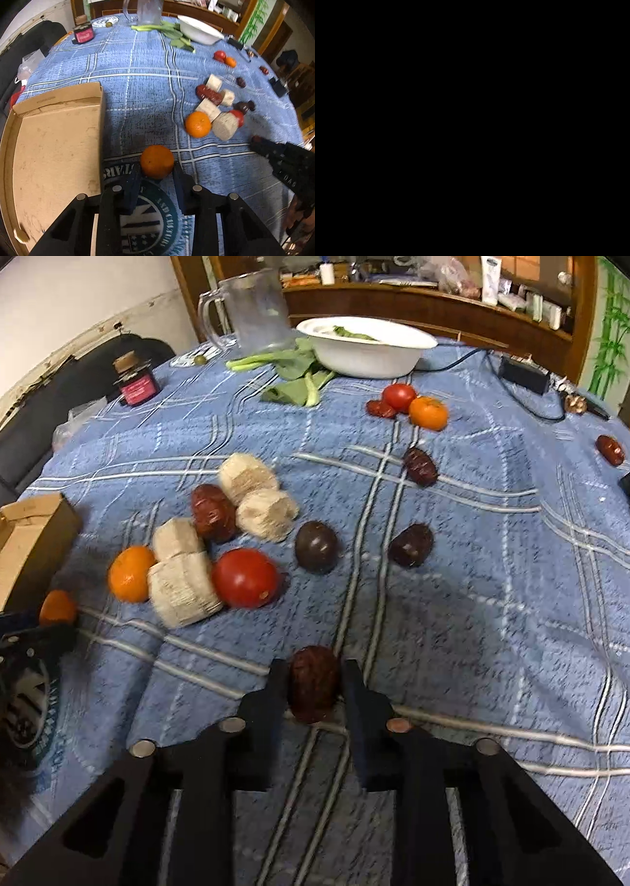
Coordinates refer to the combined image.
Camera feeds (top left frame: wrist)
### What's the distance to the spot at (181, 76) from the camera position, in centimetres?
20.3 centimetres

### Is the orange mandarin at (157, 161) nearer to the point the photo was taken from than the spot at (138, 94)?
yes

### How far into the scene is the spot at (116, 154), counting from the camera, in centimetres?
13.3 centimetres

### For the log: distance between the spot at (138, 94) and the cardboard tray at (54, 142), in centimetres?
14.3 centimetres

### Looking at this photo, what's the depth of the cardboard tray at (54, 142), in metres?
0.123 metres

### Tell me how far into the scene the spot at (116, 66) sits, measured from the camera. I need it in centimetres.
19.7 centimetres

